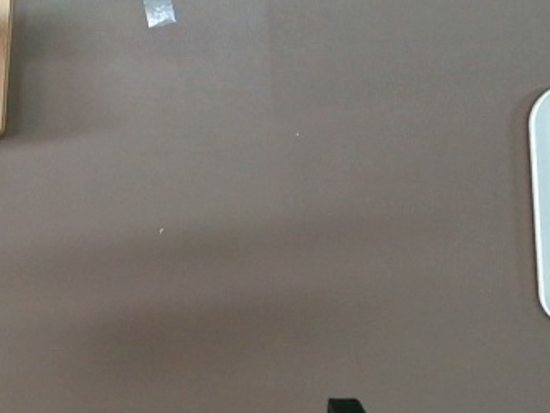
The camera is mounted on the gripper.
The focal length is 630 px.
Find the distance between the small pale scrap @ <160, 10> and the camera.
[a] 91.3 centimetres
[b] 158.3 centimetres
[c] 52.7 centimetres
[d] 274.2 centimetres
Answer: [c]
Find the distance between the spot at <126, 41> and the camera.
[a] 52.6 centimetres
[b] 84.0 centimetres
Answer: [a]
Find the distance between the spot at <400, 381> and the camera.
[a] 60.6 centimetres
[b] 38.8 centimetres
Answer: [a]
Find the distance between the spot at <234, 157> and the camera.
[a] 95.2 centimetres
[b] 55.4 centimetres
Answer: [b]
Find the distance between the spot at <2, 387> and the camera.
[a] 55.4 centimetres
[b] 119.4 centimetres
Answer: [a]
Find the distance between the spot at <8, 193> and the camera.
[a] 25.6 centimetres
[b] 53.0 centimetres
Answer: [b]
